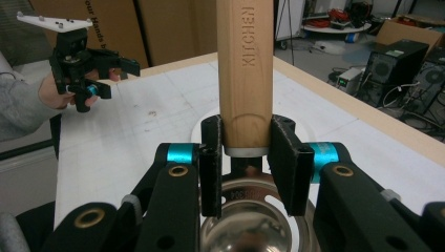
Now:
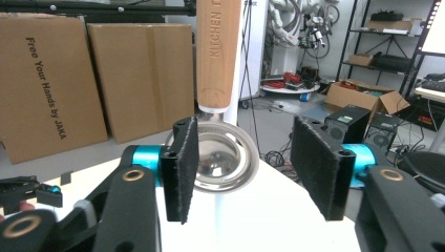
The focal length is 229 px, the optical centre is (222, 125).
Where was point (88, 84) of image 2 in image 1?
[130, 19]
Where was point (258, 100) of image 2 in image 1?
[298, 41]
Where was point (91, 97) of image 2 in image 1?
[134, 32]
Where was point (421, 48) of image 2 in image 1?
out of view
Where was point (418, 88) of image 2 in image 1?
out of view
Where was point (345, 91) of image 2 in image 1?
[402, 28]
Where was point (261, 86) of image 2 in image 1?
[303, 26]
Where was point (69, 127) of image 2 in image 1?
hidden
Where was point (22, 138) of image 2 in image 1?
hidden
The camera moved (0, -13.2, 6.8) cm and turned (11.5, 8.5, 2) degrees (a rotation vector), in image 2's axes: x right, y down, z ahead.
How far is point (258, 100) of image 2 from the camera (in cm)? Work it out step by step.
Match in image 1: (298, 41)
Lens distortion: small
Corrected for the turn = (298, 41) rotated by (-11.5, -8.5, -2) degrees = (257, 90)
Shift in y = 90 - 100 = -10 px
Pixels from centre = 90 - 125 = -35 px
Depth = (focal length · move down - pixels from centre · move ahead) / shift = (229 · (-13.2) - (-35) · 6.8) / (-10) = (-3022.8 - (-238)) / (-10) = -2784.8 / (-10) = 278.5 cm
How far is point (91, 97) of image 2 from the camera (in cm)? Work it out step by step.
Match in image 1: (134, 32)
Lens distortion: small
Corrected for the turn = (134, 32) rotated by (-11.5, -8.5, -2) degrees = (96, 81)
Shift in y = 81 - 97 = -16 px
Pixels from centre = 81 - 125 = -44 px
Depth = (focal length · move down - pixels from centre · move ahead) / shift = (229 · (-13.2) - (-44) · 6.8) / (-16) = (-3022.8 - (-299.2)) / (-16) = -2723.6 / (-16) = 170.2 cm
